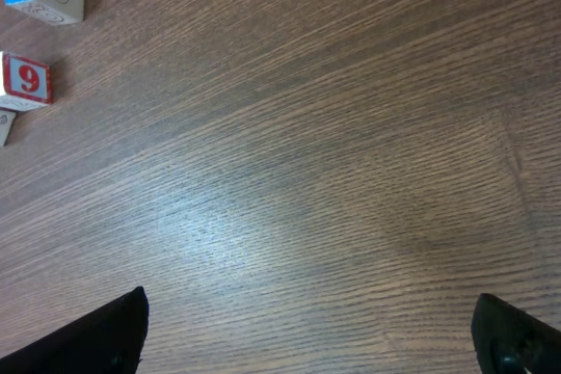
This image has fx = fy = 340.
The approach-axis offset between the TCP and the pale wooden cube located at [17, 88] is 15.8 cm.
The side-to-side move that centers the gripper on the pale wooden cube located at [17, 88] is 19.8 cm to the left.
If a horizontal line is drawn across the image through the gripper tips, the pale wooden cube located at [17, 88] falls above it.
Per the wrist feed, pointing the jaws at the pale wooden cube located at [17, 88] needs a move up.
